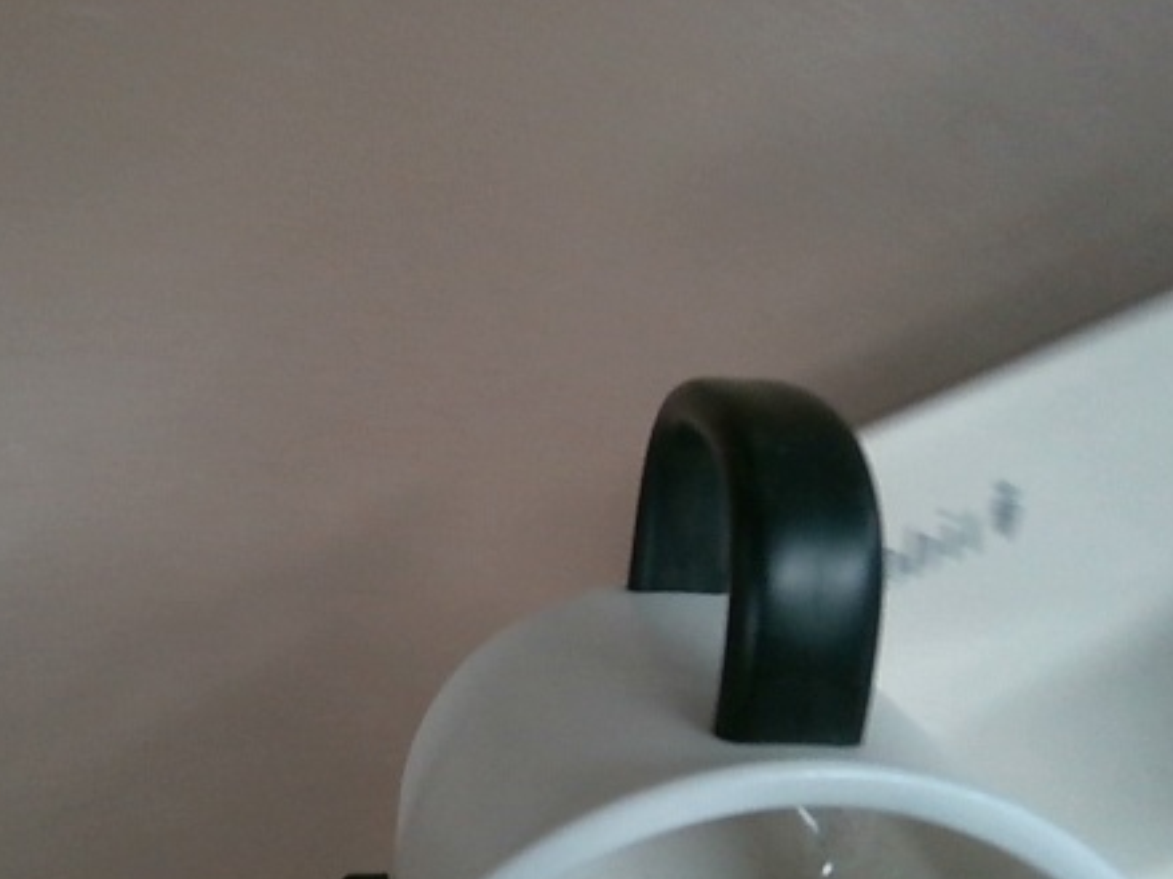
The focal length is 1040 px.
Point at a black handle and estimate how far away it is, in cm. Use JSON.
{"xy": [773, 570], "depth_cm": 10.9}
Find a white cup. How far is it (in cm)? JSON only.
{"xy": [613, 786], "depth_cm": 10.9}
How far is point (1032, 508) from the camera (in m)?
0.32
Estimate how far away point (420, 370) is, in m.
0.32
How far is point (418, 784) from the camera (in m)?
0.16
